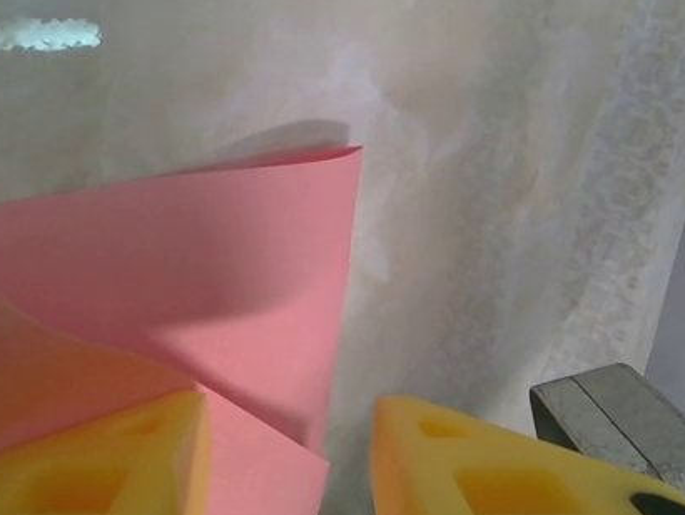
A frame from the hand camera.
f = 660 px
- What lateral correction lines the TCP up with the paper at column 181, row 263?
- left 16 mm
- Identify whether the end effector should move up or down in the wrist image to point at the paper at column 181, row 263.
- up
